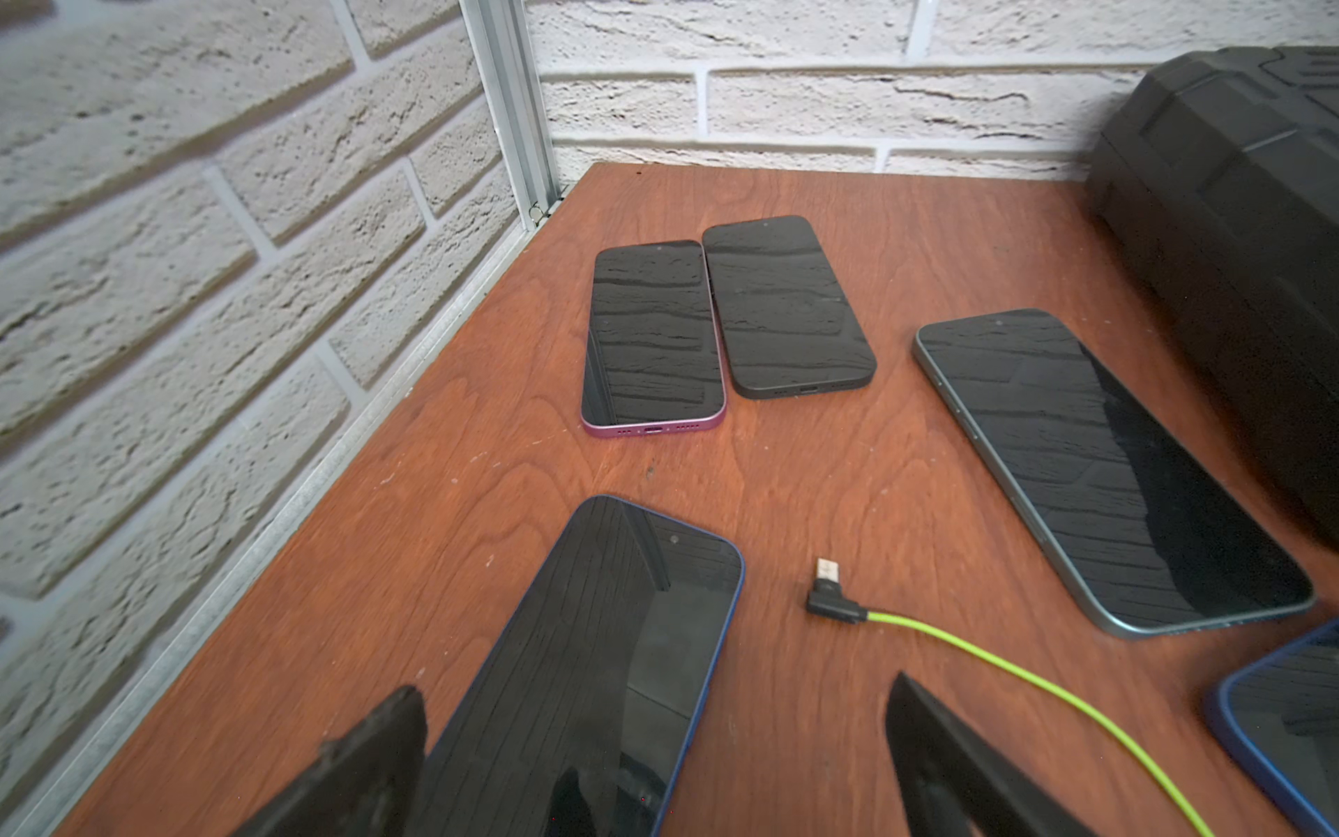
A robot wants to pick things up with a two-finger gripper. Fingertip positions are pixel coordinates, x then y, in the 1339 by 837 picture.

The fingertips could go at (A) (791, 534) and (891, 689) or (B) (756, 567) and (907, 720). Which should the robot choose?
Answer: A

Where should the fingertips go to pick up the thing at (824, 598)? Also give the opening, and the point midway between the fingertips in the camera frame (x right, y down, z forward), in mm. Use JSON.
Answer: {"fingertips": [[807, 528], [866, 695]], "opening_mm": 58, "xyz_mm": [63, 58, 170]}

